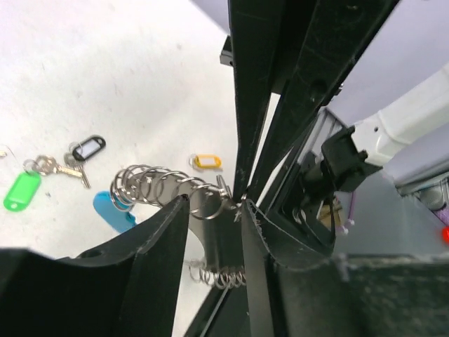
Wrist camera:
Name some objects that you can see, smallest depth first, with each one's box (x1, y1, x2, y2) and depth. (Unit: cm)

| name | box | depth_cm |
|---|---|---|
| green key tag | [4, 172, 41, 212] | 30.1 |
| metal key | [34, 155, 83, 178] | 32.5 |
| metal key | [64, 152, 91, 189] | 34.2 |
| black key tag | [72, 136, 106, 162] | 35.9 |
| yellow key tag | [191, 154, 222, 170] | 44.7 |

